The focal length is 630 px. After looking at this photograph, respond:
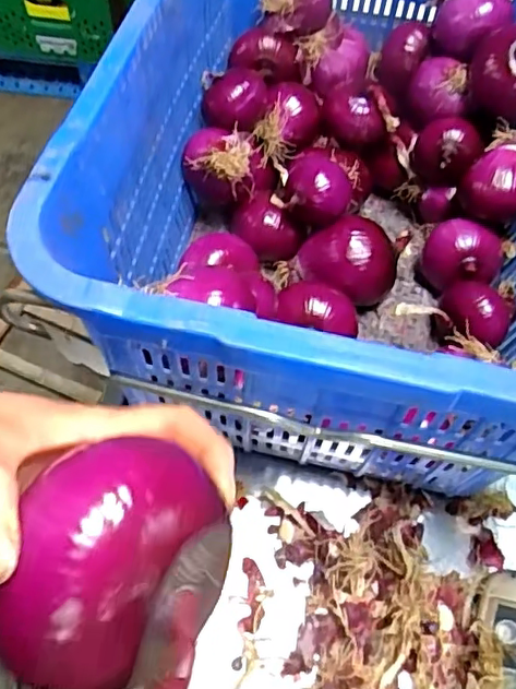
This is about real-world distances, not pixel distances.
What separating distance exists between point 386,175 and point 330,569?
43.9 cm

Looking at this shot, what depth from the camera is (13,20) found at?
157.1cm

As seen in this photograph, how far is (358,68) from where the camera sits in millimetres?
736

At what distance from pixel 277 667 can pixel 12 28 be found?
5.414ft

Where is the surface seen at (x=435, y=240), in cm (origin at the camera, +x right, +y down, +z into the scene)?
(19.4, -11.4, 66.8)

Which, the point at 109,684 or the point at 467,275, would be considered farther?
the point at 467,275

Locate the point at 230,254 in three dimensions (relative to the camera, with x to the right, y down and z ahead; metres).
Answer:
(-0.027, -0.095, 0.649)

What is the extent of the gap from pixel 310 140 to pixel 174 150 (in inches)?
6.52

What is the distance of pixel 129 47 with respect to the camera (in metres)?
0.46

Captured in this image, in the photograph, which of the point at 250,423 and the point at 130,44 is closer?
the point at 130,44

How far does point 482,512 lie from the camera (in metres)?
0.59

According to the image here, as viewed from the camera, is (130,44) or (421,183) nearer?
(130,44)

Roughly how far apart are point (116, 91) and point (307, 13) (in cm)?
31.9

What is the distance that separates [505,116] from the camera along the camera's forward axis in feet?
2.09

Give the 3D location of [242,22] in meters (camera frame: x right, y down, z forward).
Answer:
(-0.017, -0.383, 0.720)

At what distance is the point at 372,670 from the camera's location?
50.4cm

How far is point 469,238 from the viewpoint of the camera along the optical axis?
2.127ft

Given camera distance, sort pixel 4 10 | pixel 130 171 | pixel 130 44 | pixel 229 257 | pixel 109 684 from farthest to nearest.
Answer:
pixel 4 10 → pixel 229 257 → pixel 130 171 → pixel 130 44 → pixel 109 684

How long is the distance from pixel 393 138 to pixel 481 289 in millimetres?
214

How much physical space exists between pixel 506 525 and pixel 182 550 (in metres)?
0.47

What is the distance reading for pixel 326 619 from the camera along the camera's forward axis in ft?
1.74

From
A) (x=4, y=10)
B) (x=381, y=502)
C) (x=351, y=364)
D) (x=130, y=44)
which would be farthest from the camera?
(x=4, y=10)

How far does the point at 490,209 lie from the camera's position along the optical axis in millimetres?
642
